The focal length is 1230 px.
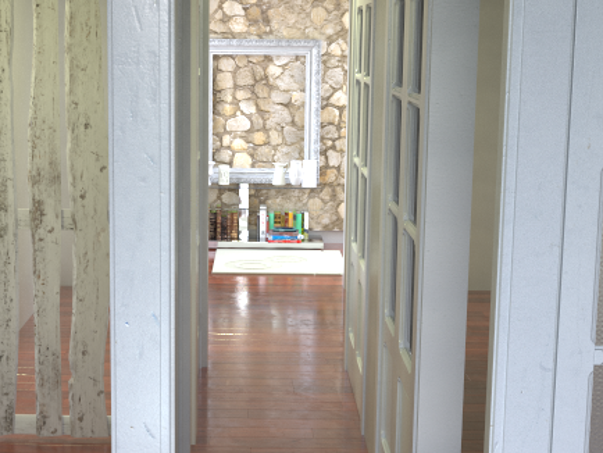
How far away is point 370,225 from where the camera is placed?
5.54 meters

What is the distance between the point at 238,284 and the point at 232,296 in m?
0.46

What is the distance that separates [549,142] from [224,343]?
5.03 m

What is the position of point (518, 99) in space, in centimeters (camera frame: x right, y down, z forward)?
(44, -25, 250)

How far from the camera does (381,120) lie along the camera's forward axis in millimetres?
5108

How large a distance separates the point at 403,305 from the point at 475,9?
45.8 inches

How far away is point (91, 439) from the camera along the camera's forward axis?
5553mm

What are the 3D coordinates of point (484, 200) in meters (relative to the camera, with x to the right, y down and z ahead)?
(1.32, -0.18, 9.00)

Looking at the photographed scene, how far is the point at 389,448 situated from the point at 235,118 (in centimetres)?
646

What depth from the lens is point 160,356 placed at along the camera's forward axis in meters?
2.55

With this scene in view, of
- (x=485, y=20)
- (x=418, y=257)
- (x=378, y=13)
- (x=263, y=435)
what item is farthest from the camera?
(x=485, y=20)

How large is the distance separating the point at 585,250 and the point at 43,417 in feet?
11.6

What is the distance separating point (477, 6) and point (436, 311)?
0.92 metres

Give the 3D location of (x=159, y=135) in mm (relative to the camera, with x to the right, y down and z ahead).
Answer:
(-288, -183, 2477)

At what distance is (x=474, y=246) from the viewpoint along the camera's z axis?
9.05 metres

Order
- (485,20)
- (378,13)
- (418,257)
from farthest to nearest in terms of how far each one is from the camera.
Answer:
(485,20), (378,13), (418,257)

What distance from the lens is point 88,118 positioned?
5.32 metres

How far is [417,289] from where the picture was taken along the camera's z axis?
382 cm

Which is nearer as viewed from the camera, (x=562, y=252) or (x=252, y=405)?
(x=562, y=252)

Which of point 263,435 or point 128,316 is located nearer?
point 128,316

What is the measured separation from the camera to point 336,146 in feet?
35.9

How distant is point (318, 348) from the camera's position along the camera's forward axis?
7316 mm

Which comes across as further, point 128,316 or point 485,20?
point 485,20
